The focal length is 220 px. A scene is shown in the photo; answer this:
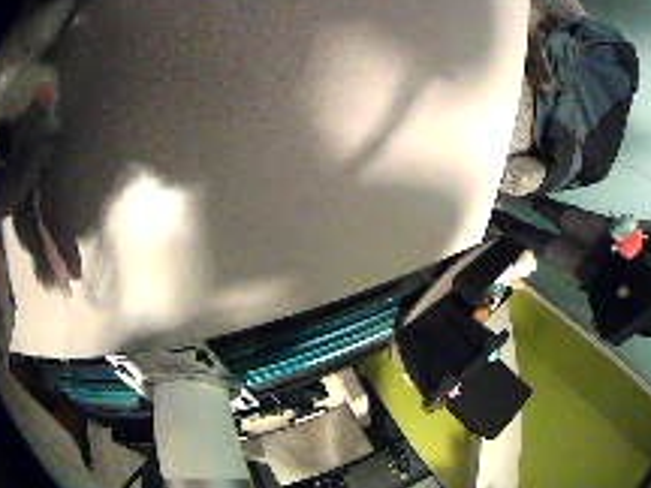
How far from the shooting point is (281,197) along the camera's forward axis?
0.399 feet

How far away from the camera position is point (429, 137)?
0.130 m

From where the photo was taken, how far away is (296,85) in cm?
9.2

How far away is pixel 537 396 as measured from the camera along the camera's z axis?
1119 millimetres

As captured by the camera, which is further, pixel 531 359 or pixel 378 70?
pixel 531 359

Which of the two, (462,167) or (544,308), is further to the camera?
(544,308)

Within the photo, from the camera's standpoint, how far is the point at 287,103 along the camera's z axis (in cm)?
9.5

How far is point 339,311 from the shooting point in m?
0.267

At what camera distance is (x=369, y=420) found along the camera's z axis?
122.9cm

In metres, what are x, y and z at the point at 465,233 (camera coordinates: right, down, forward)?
(0.146, -0.009, 0.208)

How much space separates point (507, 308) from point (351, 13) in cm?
215.3

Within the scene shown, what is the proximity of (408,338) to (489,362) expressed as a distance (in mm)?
396

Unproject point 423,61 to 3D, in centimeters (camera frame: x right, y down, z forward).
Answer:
(5.3, -10.7, 9.8)

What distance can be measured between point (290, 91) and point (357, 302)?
234 mm

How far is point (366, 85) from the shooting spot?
10.0 centimetres

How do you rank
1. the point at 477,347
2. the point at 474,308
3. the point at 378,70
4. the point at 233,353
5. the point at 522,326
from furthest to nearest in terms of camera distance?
the point at 522,326 → the point at 474,308 → the point at 477,347 → the point at 233,353 → the point at 378,70

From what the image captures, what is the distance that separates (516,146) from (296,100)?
0.948 metres

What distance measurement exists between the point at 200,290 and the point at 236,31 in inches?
5.47

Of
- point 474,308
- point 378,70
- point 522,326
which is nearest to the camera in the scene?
point 378,70

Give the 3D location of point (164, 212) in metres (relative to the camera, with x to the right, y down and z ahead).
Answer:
(-0.082, -0.014, 0.103)

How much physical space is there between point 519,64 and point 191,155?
259 mm

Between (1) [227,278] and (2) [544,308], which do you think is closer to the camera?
(1) [227,278]

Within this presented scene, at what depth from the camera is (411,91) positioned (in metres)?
0.108
